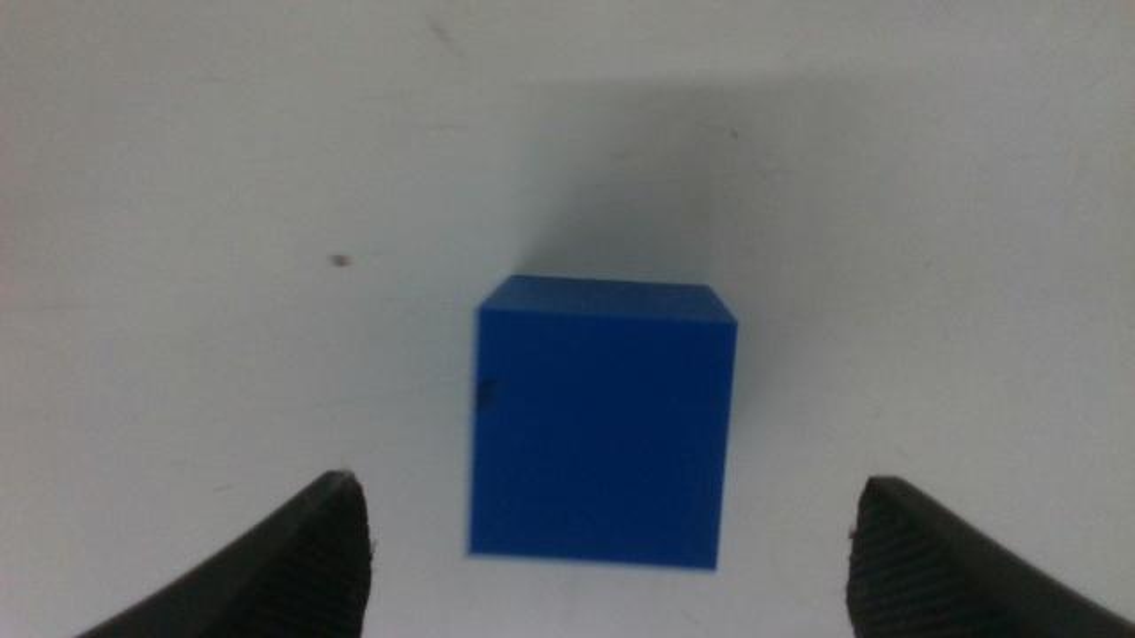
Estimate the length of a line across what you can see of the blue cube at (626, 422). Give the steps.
Actual span ≈ 4.9 cm
Edge pixels: (475, 411), (728, 430)
Span in pixels = √((728 − 475)² + (430 − 411)²) = 254 px
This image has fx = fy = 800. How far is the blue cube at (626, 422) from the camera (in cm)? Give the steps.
Depth = focal length × actual span / span in pixels = 800 × 4.9 / 254 = 15.4 cm
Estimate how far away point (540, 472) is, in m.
0.15
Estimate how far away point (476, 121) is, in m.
0.19
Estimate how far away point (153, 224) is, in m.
0.21
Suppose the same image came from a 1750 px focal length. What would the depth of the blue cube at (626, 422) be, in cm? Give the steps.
Depth = focal length × actual span / span in pixels = 1750 × 4.9 / 254 = 33.8 cm
